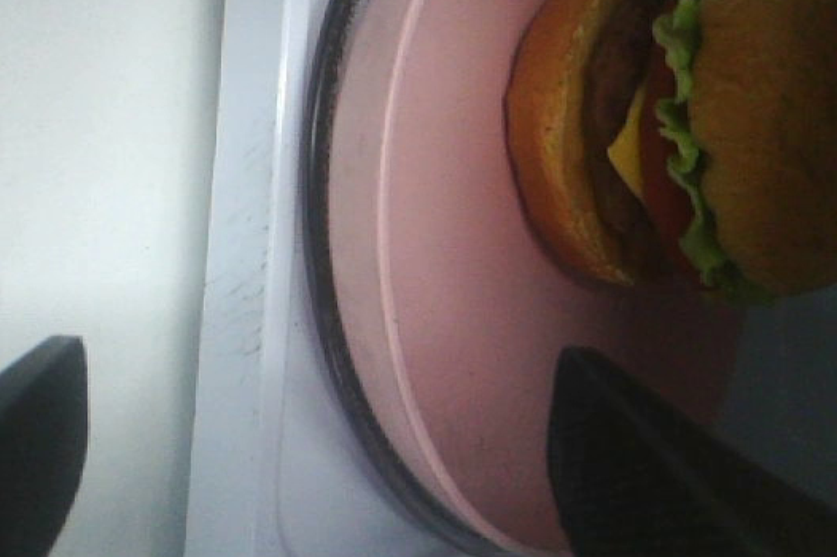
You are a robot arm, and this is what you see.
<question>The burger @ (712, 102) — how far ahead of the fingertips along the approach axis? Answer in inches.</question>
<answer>3.4 in.</answer>
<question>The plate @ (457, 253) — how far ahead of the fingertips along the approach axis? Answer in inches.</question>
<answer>4.3 in.</answer>
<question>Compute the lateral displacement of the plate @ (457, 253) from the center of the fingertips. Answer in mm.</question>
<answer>Right 40 mm.</answer>
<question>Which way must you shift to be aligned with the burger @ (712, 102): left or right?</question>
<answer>Right.</answer>
